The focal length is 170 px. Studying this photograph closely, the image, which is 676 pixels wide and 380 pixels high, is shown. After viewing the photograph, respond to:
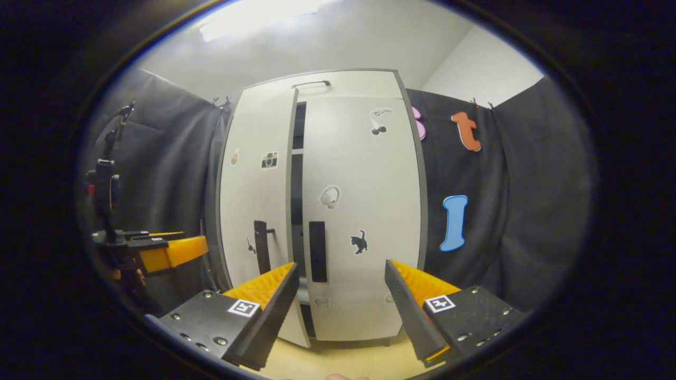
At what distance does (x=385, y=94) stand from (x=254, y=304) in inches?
20.43

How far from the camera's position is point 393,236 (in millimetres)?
299

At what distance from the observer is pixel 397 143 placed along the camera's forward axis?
32.6cm

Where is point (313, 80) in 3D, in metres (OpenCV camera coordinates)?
(-0.076, -0.399, 0.411)

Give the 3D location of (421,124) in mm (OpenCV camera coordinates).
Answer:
(403, -374, 677)

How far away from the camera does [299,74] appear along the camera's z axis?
0.425 m

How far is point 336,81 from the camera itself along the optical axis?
1.316 feet

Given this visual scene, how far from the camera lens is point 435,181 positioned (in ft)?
2.106

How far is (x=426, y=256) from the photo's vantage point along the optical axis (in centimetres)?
61.2

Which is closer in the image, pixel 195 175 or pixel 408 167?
pixel 408 167

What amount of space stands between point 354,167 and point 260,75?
7.039 feet

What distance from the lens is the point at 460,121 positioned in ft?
2.150

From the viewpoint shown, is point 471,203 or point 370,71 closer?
point 370,71

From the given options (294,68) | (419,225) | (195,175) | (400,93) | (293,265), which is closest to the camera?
(293,265)

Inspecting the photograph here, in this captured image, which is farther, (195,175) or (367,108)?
(195,175)

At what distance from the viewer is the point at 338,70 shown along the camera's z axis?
0.410 meters

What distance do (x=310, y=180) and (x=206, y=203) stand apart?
0.613 m

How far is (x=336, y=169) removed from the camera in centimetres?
33.0

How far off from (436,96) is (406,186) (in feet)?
2.753

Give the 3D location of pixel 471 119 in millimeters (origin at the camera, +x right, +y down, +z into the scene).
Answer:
(771, -480, 648)

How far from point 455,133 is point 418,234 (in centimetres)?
71.8

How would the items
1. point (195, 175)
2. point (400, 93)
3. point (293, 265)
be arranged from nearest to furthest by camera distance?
point (293, 265)
point (400, 93)
point (195, 175)

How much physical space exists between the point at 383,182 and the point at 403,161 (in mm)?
66
